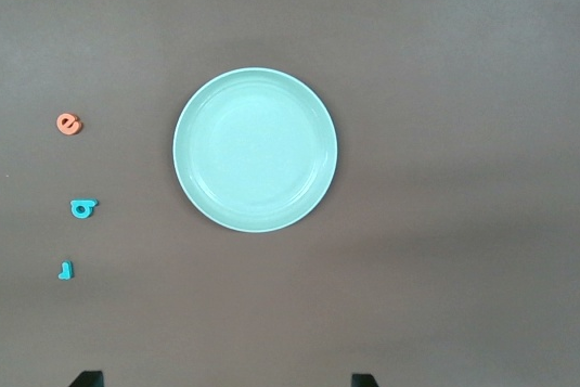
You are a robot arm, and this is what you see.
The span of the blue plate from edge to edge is 19.8 cm.
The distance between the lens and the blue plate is 52.4 cm.
